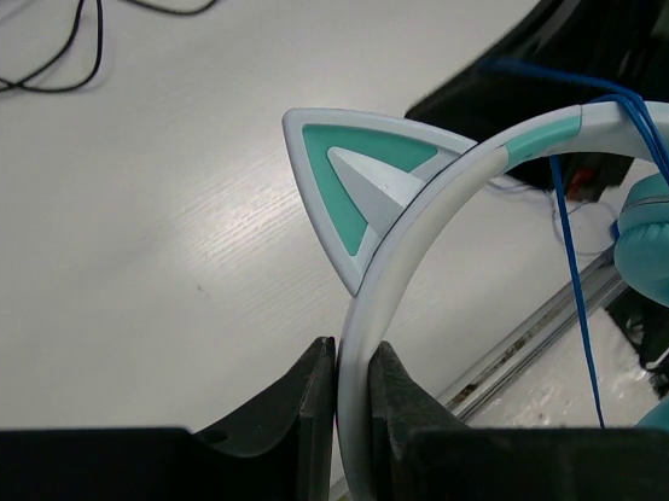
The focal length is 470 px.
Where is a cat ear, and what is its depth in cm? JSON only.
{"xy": [361, 163], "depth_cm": 12.4}
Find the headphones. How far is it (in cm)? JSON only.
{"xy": [383, 181], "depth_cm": 12.4}
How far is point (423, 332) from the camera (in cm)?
41.5
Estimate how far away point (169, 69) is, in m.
0.40
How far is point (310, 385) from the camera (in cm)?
10.3
